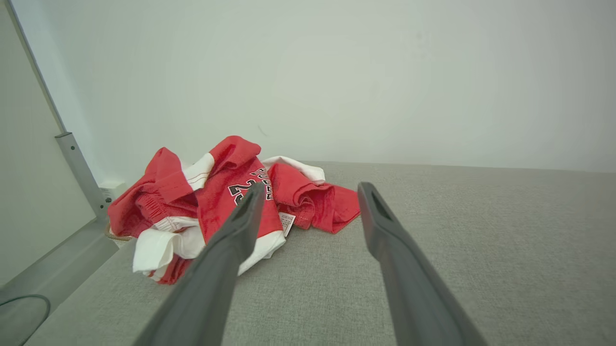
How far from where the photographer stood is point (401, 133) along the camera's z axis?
57.5 centimetres

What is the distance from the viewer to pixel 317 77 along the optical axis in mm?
557

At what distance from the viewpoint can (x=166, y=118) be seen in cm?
66.7

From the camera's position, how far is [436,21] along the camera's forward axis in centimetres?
47.4

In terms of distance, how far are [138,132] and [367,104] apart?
66.6cm

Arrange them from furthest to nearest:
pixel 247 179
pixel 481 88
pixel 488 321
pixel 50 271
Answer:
pixel 50 271 > pixel 481 88 > pixel 247 179 > pixel 488 321

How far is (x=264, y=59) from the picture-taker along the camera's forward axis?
0.561m

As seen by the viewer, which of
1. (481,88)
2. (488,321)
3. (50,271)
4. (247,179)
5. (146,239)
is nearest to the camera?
(488,321)

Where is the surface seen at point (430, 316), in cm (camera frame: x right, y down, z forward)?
(3.0, 3.6, 5.5)

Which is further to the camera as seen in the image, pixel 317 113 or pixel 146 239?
pixel 317 113

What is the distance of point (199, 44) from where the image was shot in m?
0.573

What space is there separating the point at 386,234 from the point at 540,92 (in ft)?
2.178

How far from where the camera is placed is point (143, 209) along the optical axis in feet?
0.840

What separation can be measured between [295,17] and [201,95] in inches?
12.17

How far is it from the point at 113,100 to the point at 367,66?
718 mm

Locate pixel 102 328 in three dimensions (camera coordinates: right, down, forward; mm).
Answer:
(-177, 143, 194)

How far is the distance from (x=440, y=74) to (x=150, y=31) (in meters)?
0.704

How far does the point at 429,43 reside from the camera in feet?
1.614

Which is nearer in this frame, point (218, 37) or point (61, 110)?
point (218, 37)

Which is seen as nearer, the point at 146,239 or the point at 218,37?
the point at 146,239

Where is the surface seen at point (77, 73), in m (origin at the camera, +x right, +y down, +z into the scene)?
(-0.667, -0.271, 0.660)

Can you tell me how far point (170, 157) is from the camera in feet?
0.998

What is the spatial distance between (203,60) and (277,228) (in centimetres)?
52.9
